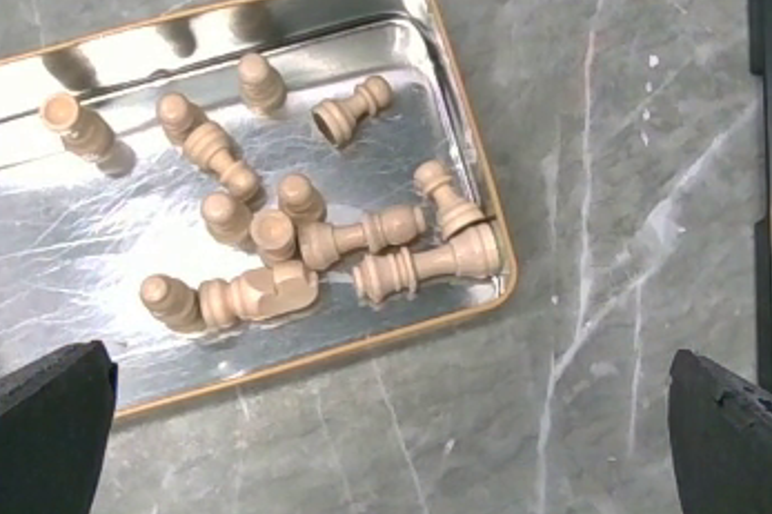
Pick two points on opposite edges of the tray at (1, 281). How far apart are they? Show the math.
True span ≈ 12.2 cm
Edges: (115, 29), (212, 390)
Span in pixels = √((212 - 115)² + (390 - 29)²) = 374 px
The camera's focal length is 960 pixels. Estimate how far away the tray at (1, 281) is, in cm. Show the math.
Distance from the camera = focal length · true span / span in pixels = 960 · 12.2 / 374 = 31.3 cm
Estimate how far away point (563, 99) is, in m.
0.346
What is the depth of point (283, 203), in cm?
31.1
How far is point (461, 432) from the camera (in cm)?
32.8
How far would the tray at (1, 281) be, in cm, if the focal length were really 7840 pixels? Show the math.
Distance from the camera = focal length · true span / span in pixels = 7840 · 12.2 / 374 = 255.7 cm
